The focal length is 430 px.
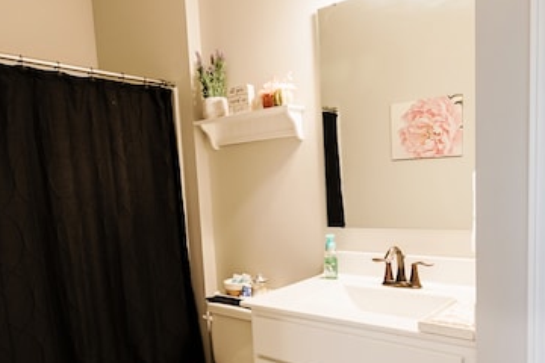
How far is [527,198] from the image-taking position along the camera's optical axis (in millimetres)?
833

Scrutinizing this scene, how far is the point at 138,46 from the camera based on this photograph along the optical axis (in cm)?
253

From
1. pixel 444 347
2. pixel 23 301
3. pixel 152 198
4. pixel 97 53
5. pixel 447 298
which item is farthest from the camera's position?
pixel 97 53

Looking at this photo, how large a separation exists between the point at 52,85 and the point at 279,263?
48.8 inches

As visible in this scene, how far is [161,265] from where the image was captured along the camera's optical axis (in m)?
2.16

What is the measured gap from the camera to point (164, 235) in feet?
7.19

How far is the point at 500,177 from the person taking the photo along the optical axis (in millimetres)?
876

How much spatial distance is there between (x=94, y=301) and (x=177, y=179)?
73 cm

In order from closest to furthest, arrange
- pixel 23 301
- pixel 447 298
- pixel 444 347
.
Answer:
1. pixel 444 347
2. pixel 447 298
3. pixel 23 301

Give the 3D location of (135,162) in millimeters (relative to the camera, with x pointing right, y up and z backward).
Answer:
(-655, 80, -2138)

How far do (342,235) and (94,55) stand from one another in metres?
1.98

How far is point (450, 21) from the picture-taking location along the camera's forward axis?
1468mm

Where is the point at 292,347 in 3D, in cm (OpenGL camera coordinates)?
(7, -54, -133)

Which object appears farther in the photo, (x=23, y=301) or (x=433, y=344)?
(x=23, y=301)

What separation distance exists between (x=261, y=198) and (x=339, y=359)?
100cm

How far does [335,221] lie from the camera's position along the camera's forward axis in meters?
1.80

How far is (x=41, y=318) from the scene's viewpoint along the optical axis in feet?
5.75

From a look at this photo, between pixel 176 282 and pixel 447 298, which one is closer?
pixel 447 298

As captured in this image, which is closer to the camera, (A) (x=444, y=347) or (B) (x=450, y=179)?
(A) (x=444, y=347)

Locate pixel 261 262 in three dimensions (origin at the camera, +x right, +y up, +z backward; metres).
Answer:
(-0.05, -0.41, -2.09)

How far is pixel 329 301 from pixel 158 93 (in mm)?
1410

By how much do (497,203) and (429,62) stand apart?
0.80m

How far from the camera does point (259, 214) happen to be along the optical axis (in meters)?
2.08
